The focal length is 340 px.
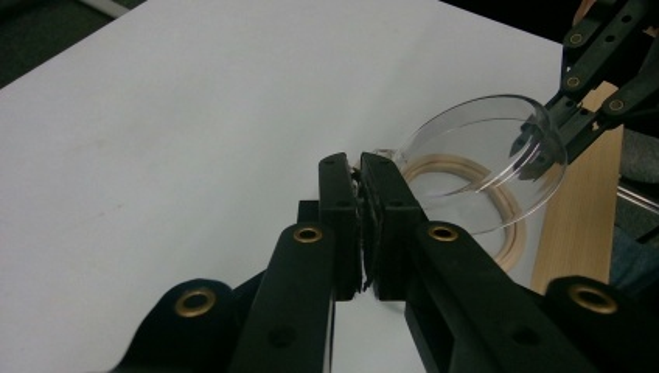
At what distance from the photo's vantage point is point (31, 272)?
9.37 inches

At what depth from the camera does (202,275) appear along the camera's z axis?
0.820 feet

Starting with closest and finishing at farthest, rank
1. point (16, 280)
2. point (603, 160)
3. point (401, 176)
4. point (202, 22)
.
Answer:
point (401, 176) → point (16, 280) → point (603, 160) → point (202, 22)

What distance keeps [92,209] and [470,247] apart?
0.964 feet

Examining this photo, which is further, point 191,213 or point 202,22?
point 202,22

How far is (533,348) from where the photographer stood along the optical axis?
4.7 centimetres

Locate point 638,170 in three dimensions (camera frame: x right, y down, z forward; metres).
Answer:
(0.946, -0.051, 1.027)

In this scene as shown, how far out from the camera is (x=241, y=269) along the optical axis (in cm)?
25.5

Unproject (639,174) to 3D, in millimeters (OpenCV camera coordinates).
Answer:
(944, -37, 1020)

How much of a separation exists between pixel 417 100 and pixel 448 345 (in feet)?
1.11

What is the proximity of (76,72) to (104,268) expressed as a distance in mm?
222

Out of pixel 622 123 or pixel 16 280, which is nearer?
pixel 622 123

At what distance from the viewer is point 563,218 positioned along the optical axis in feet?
1.02

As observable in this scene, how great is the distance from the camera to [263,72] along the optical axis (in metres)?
0.37

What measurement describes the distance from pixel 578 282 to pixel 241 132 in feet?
0.98

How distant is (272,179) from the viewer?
0.30m

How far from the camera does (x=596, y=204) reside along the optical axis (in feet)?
1.06
